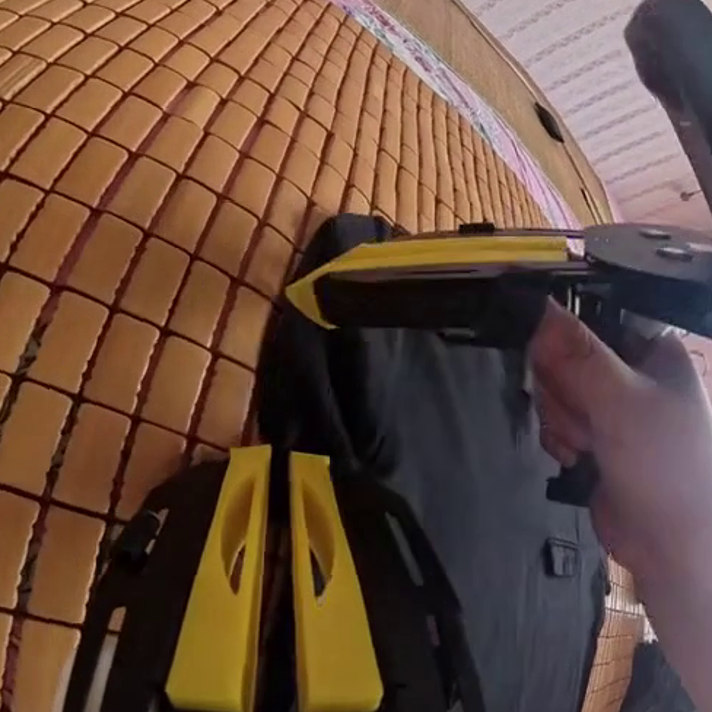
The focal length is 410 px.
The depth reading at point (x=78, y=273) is 149 mm.
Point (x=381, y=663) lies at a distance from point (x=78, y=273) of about 177 mm.
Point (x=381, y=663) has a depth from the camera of 58 mm.
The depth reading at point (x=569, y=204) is 886 mm.
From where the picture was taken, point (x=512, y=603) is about 302 mm away.
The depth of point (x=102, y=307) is 153 mm.
